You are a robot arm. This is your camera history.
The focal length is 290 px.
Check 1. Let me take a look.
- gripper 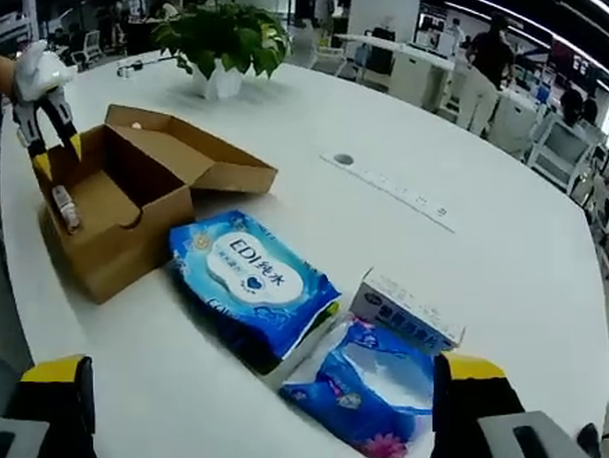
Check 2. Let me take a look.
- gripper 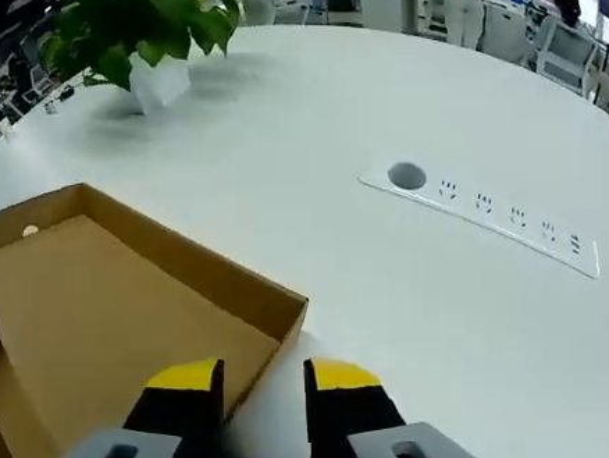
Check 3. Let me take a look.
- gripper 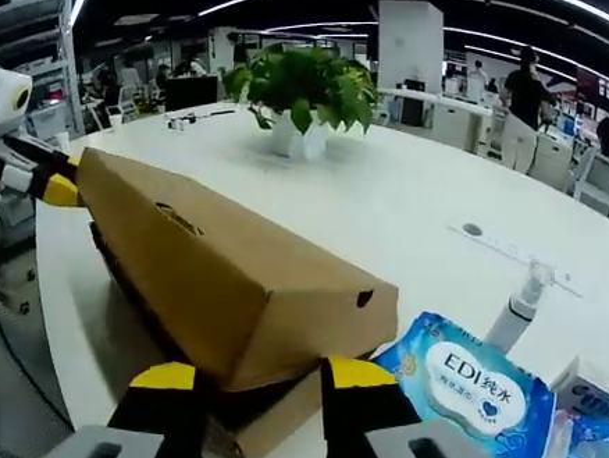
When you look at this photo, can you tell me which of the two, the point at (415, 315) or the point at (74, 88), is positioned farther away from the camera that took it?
point at (74, 88)
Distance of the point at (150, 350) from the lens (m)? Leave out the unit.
0.243
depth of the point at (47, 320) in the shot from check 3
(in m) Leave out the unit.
0.242
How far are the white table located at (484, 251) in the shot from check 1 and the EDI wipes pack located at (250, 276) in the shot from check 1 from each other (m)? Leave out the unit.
0.385
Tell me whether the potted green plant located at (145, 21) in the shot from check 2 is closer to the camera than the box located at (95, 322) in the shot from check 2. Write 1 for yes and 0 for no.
0
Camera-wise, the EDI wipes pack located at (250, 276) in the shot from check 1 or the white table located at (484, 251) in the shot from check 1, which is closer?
EDI wipes pack
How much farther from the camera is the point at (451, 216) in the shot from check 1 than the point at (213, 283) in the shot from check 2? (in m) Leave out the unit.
0.278
